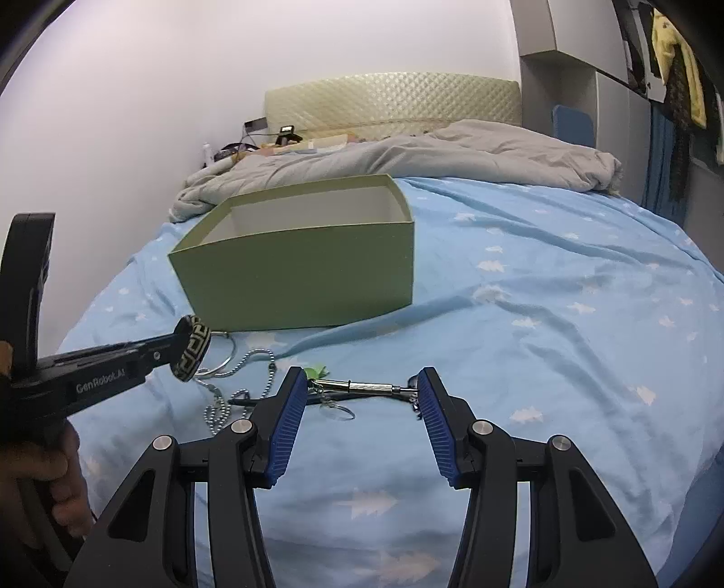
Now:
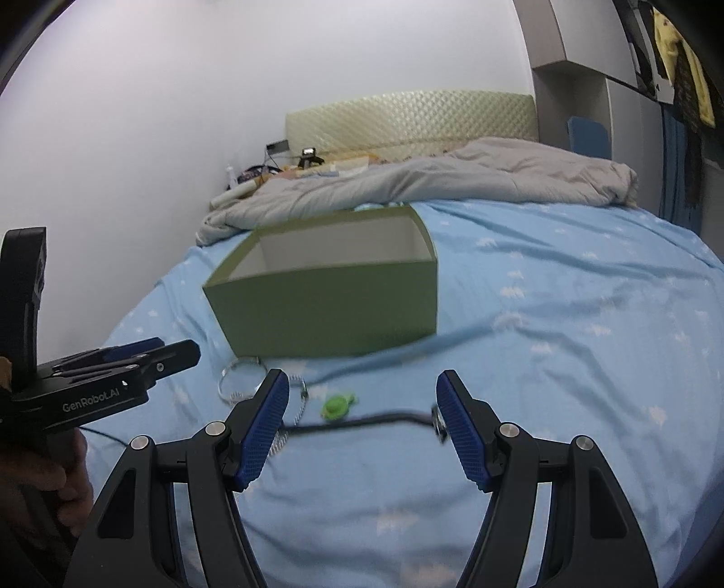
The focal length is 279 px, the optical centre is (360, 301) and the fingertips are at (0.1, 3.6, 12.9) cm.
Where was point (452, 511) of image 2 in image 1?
[431, 494]
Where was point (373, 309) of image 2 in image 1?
[346, 276]
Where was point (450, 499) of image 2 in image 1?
[428, 480]
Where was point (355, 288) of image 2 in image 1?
[327, 252]
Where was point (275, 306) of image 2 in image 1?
[243, 273]
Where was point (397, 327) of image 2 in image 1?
[370, 298]
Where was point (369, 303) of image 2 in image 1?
[341, 269]
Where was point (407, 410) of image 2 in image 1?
[381, 387]
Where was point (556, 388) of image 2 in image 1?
[540, 363]
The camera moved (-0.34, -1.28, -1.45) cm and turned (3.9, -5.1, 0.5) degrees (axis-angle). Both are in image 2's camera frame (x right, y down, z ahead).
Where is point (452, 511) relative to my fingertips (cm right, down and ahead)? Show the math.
In image 1: (431, 494)
Lens distortion: too large to triangulate
Depth ≈ 13.7 cm
Right of the camera ≈ 6.1 cm
Down from the camera ≈ 13.9 cm
From the fingertips = (right, down, depth) − fingertips = (6.1, 13.9, 13.7) − (0.1, 3.6, 12.9) = (6.0, 10.3, 0.8) cm
If I closed now, would that point be between the fingertips? no
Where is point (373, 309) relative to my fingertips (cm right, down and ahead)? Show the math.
In image 1: (346, 276)
Lens distortion: small
Without the rotation = (346, 276) rotated by (-3.9, 5.1, -0.5) degrees = (371, 295)
Disparity in y = 295 − 309 = -14 px
Pixels from centre = 295 − 301 = -6 px
Depth = (focal length × move down − pixels from centre × move ahead) / disparity = (279 × (-1.28) − (-6) × (-1.45)) / (-14) = (-357.12 − 8.7) / (-14) = -365.82 / (-14) = 26.1 cm
Right of the camera = (x − centre x) × depth / focal length = (373 − 360) × 26.1 / 279 = 1.2 cm
Down from the camera = (y − centre y) × depth / focal length = (309 − 301) × 26.1 / 279 = 0.7 cm
From the fingertips = (right, down, depth) − fingertips = (1.2, 0.7, 26.1) − (0.1, 3.6, 12.9) = (1.1, -2.9, 13.2) cm
If I closed now, would that point be between the fingertips? no
